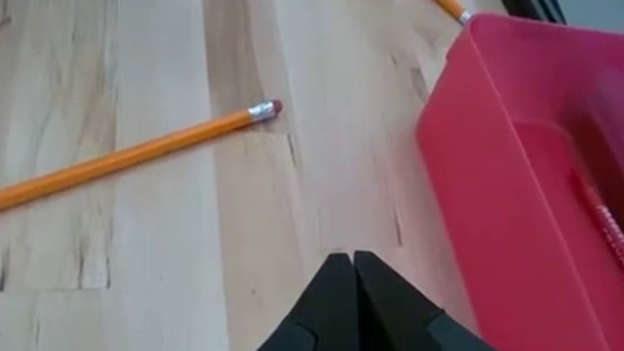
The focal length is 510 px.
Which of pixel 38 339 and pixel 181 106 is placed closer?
pixel 38 339

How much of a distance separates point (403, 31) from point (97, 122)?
0.199 m

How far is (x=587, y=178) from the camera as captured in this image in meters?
0.301

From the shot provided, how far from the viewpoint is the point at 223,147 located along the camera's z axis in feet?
0.785

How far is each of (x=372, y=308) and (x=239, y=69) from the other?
0.211 m

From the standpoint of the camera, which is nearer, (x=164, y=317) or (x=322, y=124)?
(x=164, y=317)

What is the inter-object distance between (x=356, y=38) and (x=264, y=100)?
8.5 centimetres

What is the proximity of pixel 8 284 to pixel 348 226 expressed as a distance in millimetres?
141

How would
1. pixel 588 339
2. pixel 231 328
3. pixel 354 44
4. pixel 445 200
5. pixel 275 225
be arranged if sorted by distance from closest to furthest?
pixel 588 339
pixel 231 328
pixel 275 225
pixel 445 200
pixel 354 44

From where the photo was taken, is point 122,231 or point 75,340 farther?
point 122,231

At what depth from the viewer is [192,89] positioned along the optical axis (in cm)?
25.3

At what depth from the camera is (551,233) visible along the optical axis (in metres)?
0.184

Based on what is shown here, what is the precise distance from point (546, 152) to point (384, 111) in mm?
102

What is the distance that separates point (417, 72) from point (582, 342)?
0.188m

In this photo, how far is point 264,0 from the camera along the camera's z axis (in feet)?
1.005

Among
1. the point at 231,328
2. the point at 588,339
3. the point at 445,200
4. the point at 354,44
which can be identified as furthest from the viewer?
the point at 354,44

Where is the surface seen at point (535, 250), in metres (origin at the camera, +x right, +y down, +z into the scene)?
(0.083, 0.028, 0.192)

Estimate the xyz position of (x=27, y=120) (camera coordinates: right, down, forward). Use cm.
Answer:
(-12.3, -2.4, 21.4)

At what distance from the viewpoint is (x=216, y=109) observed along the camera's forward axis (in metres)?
0.251

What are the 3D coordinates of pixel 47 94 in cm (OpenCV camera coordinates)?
(-11.9, -3.7, 22.5)

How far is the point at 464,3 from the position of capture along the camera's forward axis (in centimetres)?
37.2

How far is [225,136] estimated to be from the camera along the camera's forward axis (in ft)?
0.798

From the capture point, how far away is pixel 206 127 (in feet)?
0.775
